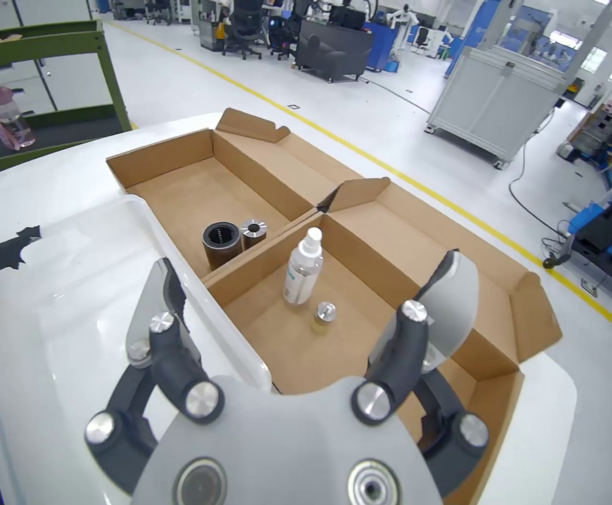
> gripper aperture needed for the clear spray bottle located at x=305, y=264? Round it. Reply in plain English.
About 4 cm.
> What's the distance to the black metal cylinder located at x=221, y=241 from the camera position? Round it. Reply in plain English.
The black metal cylinder located at x=221, y=241 sits about 33 cm away.
